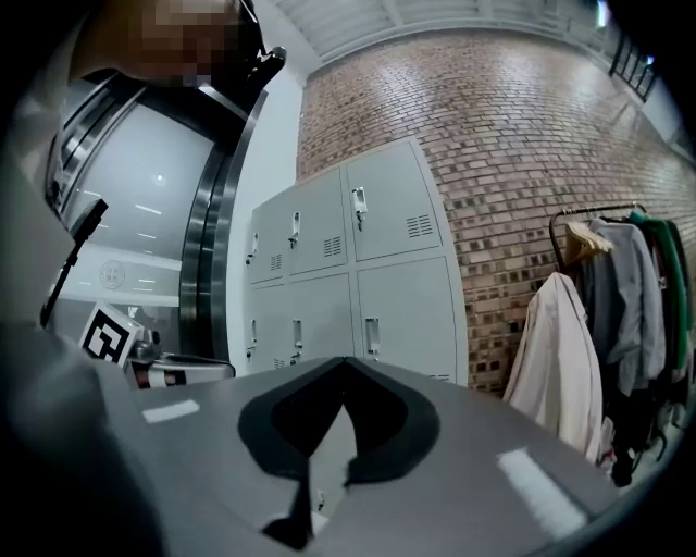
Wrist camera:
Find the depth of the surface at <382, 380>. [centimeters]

The surface at <382, 380> sits about 7.5 cm away.

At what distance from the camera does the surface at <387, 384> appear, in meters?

Close to 0.071 m.

